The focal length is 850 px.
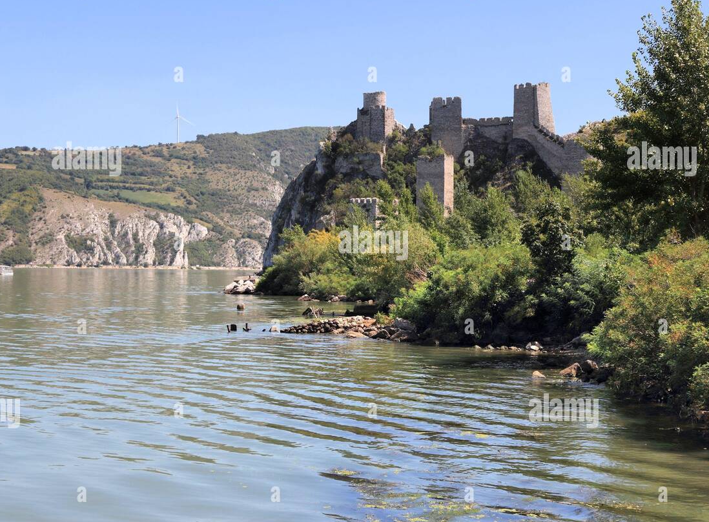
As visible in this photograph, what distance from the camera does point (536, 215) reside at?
142ft

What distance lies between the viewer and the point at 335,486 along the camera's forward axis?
15562mm

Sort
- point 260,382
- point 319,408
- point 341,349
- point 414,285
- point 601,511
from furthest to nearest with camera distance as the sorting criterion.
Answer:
point 414,285 → point 341,349 → point 260,382 → point 319,408 → point 601,511

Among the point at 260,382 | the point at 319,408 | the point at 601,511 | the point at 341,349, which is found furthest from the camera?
the point at 341,349

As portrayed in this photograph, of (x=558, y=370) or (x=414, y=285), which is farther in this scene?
(x=414, y=285)

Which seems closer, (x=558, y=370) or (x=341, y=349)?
(x=558, y=370)

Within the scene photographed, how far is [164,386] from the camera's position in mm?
28701

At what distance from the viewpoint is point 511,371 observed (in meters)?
32.3

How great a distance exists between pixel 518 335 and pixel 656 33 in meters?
15.8

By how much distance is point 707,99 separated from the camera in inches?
1237

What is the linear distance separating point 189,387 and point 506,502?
16193mm

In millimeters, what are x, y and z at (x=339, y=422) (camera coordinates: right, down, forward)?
(-379, 4228, 22048)

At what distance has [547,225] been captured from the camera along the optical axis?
138 ft

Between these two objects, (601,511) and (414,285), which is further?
(414,285)

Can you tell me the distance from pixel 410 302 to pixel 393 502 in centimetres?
3306

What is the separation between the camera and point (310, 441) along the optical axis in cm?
1969

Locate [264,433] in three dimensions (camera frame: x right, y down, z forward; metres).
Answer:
(-2.20, 4.22, 20.62)

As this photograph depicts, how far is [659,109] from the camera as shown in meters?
33.0

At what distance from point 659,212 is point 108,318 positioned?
41111 millimetres

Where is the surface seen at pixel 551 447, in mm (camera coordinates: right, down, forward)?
(4458, 4225, 19018)

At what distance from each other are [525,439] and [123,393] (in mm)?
13407

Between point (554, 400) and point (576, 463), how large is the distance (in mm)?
8038

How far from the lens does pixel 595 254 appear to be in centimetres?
4272
